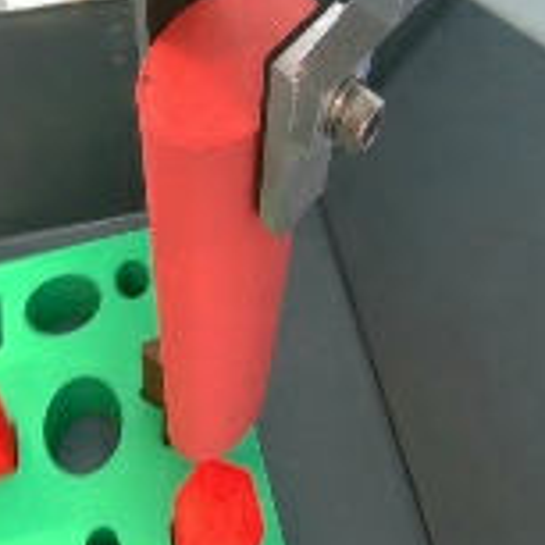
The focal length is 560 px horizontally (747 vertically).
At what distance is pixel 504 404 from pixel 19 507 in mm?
323

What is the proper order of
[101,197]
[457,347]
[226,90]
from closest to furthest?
[226,90] → [457,347] → [101,197]

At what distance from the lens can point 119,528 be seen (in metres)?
0.34

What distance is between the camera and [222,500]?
30.7cm

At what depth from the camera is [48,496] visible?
33.8cm

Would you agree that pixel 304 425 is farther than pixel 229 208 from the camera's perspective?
Yes

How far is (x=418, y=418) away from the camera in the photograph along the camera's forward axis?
17.24 inches

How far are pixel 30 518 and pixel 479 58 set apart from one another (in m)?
0.41

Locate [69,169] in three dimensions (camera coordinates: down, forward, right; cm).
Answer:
(-6.6, 45.3, -17.2)

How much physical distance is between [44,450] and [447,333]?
294 millimetres

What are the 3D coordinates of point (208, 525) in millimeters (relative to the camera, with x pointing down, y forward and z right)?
(102, 300, -35)

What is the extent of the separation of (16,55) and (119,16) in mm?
81

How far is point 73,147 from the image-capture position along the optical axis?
1.462 ft

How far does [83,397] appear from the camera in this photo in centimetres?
39.2

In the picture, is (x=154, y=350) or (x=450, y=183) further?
(x=450, y=183)

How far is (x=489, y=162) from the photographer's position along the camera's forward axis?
435 mm

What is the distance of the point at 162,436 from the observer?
36.6 centimetres

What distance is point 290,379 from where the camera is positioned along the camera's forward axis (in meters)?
0.46

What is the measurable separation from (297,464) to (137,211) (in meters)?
0.22

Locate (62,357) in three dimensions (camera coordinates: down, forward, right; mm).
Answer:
(45, 377, -147)

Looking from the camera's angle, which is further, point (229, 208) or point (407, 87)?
point (407, 87)

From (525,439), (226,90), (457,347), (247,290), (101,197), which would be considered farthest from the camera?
(101,197)

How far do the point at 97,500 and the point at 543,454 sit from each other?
0.936 feet
